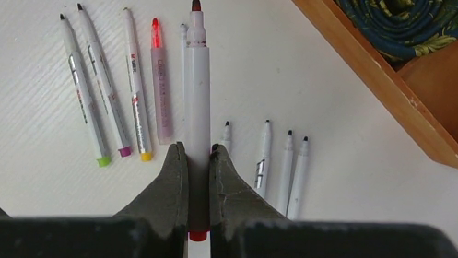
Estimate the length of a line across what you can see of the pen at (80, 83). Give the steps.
Physical size: about 13.3 cm
Opposite edges: (61, 14), (104, 165)
Apparent size = sqrt((104 - 61)^2 + (165 - 14)^2) = 157 px
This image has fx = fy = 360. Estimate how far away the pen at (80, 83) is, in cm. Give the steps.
Depth = focal length * physical size / apparent size = 360 * 13.3 / 157 = 30.5 cm
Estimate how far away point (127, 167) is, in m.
0.31
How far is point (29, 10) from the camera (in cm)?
30.7
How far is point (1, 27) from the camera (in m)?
0.31
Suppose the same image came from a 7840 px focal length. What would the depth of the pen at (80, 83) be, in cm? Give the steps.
Depth = focal length * physical size / apparent size = 7840 * 13.3 / 157 = 664.2 cm
